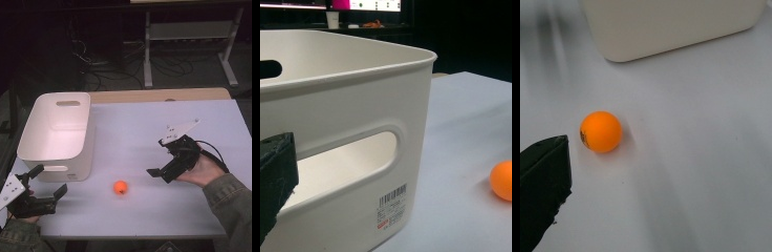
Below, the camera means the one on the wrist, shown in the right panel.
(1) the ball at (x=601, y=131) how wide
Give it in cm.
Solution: 3.8 centimeters.
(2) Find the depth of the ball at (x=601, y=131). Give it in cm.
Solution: 20.8 centimeters.
